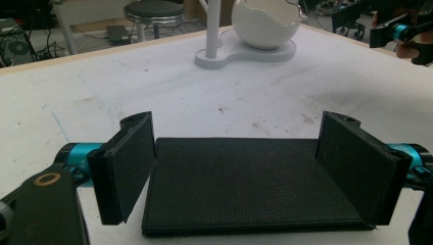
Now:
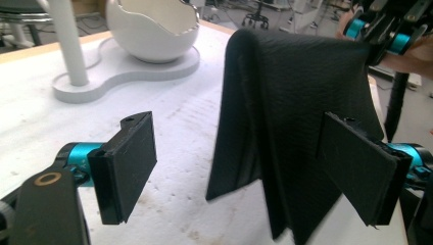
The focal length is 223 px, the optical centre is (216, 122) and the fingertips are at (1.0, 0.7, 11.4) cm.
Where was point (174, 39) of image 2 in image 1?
[281, 29]
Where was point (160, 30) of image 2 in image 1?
[272, 21]
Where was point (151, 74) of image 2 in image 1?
[258, 56]
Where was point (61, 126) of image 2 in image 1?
[202, 79]
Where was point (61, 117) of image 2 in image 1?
[201, 75]
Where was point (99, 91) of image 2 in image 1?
[223, 62]
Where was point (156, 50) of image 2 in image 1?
[265, 38]
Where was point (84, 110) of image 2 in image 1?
[213, 73]
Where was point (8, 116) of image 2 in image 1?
[173, 71]
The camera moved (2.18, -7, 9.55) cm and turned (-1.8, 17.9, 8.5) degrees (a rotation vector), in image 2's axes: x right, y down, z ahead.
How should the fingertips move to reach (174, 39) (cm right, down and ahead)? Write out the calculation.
Same point in image 1: (281, 29)
Lens distortion: small
Without the rotation = (281, 29) rotated by (1.8, -17.9, -8.5) degrees = (196, 20)
Parallax in x = 196 - 174 = 22 px
Pixels from centre = 196 - 216 = -20 px
Depth = (focal length · move right - pixels from centre · move ahead) / parallax = (223 · 2.18 - (-20) · 9.55) / 22 = (486.14 - (-191)) / 22 = 677.14 / 22 = 30.8 cm
Right of the camera ≈ -5.9 cm
Down from the camera ≈ -11.6 cm
Offset = (right, down, depth) - fingertips = (-5.9, -11.6, 30.8) - (1.0, 0.7, 11.4) = (-6.9, -12.3, 19.4) cm
Between the fingers? no
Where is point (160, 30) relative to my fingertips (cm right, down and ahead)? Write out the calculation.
Same point in image 1: (272, 21)
Lens distortion: small
Without the rotation = (272, 21) rotated by (1.8, -17.9, -8.5) degrees = (186, 12)
Parallax in x = 186 - 160 = 26 px
Pixels from centre = 186 - 216 = -30 px
Depth = (focal length · move right - pixels from centre · move ahead) / parallax = (223 · 2.18 - (-30) · 9.55) / 26 = (486.14 - (-286.5)) / 26 = 772.64 / 26 = 29.7 cm
Right of the camera ≈ -7.5 cm
Down from the camera ≈ -12.4 cm
Offset = (right, down, depth) - fingertips = (-7.5, -12.4, 29.7) - (1.0, 0.7, 11.4) = (-8.5, -13.1, 18.3) cm
Between the fingers? no
